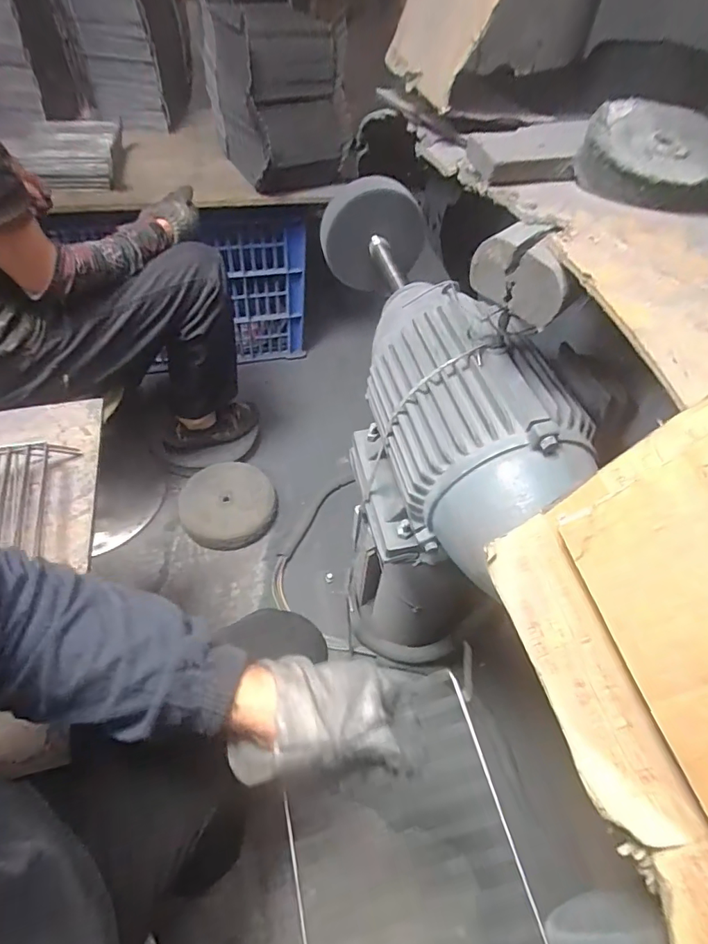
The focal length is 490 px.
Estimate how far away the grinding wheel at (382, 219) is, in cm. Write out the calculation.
Edges: (373, 175), (373, 291)
True size: about 19.9 cm
Apparent size = 291 - 175 = 116 px
Depth = focal length * true size / apparent size = 490 * 19.9 / 116 = 84.1 cm
